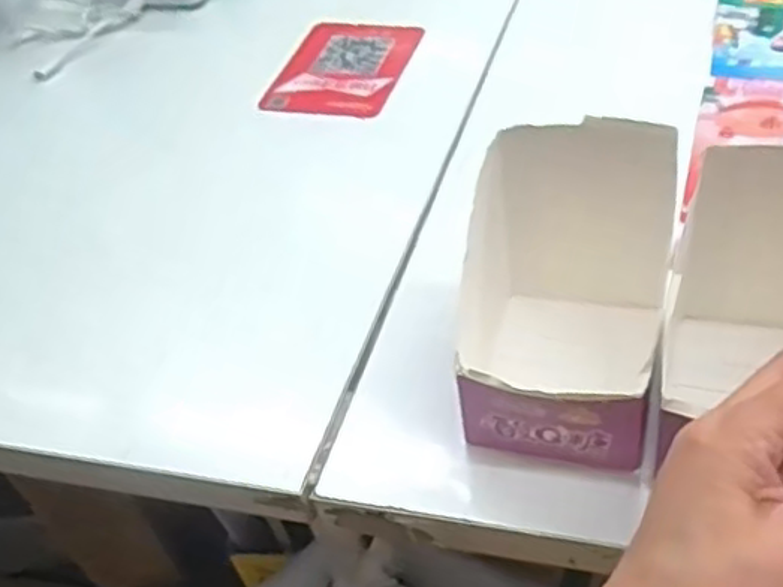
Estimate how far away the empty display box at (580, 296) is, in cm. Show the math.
Edges: (589, 117), (542, 460)
Physical size ≈ 15.9 cm
Apparent size = √((589 − 542)² + (460 − 117)²) = 346 px
Focal length ≈ 880 px
Distance = focal length × physical size / apparent size = 880 × 15.9 / 346 = 40.4 cm
